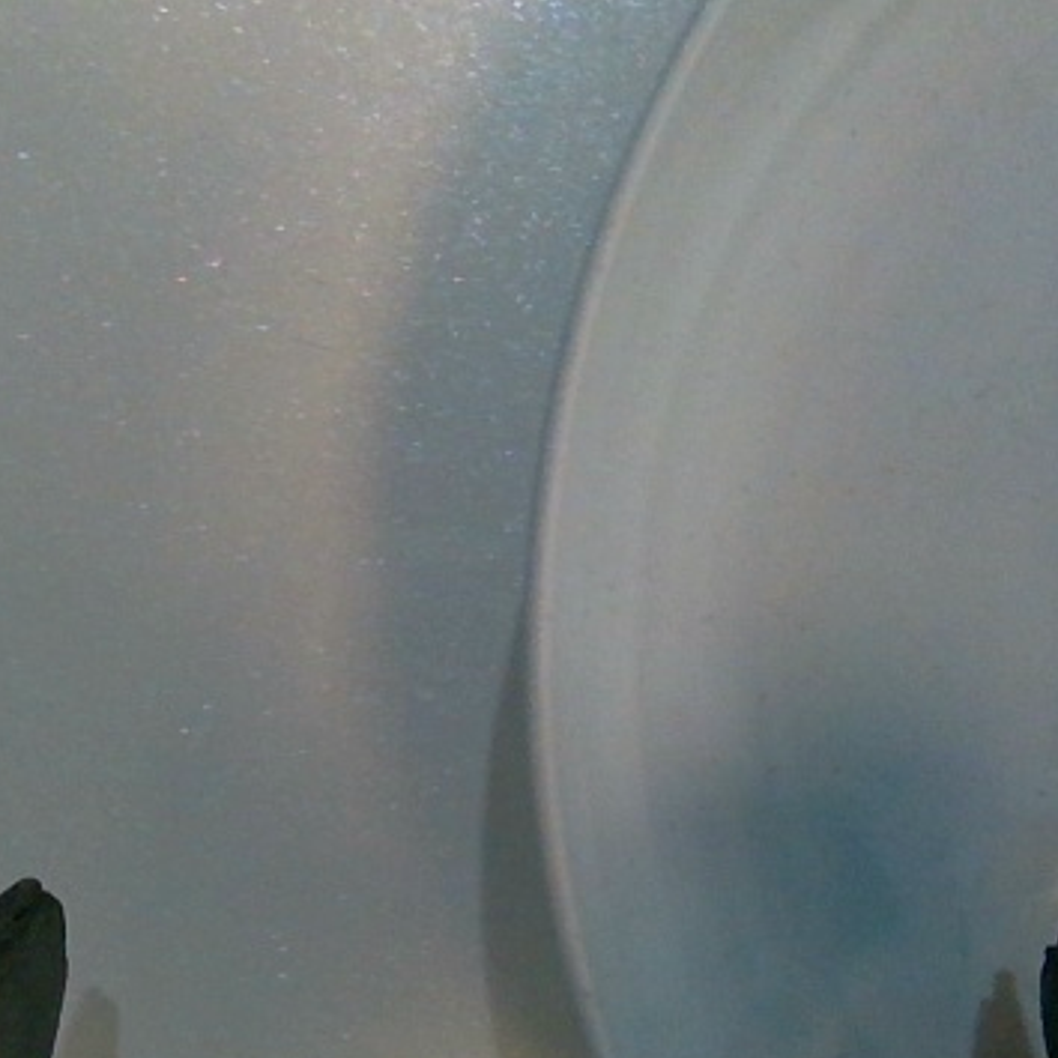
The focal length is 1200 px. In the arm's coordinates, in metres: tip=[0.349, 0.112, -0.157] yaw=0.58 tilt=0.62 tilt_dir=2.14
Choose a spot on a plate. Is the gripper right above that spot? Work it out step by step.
Plate: pixel (892, 700)
Going straight down, the gripper lands at: (528, 917)
Gap right in the image ≈ 0.034 m
Gap up in the image ≈ 0.021 m
Image right, in the arm's axes = (cos(yaw), sin(yaw)) = (cos(0.58), sin(0.58)) = (0.836, 0.548)
Image up, in the arm's axes = (-sin(yaw), cos(yaw)) = (-0.548, 0.836)
Move = gap right × image right + gap up × image up = 0.034 × (0.836, 0.548) + 0.021 × (-0.548, 0.836) = (0.017, 0.036) m
Target = tip + move = (0.349, 0.112) + (0.017, 0.036) = (0.366, 0.148) m
Distance to move = √(0.017² + 0.036²) = 0.040 m
Lined up (within 0.02 m)? 0.040 ≥ 0.02, so no
